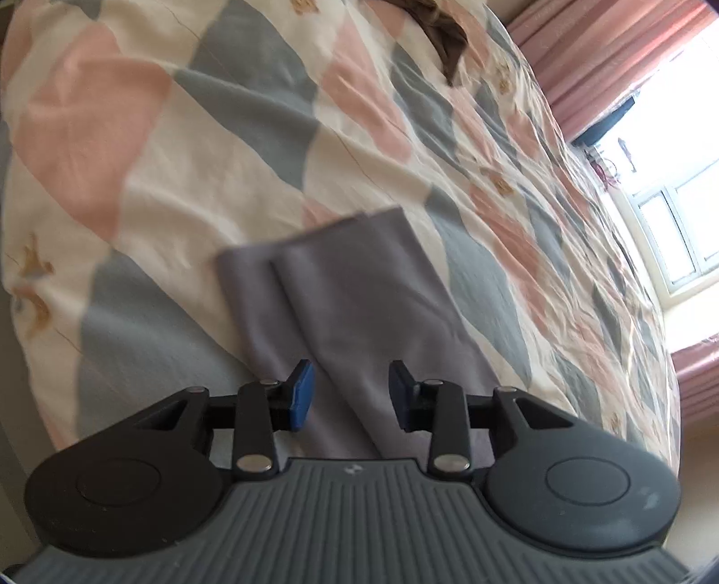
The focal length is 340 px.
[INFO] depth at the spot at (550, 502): 4.5 centimeters
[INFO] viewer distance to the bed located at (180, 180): 17.3 centimeters
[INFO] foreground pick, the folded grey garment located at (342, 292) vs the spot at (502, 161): The folded grey garment located at (342, 292)
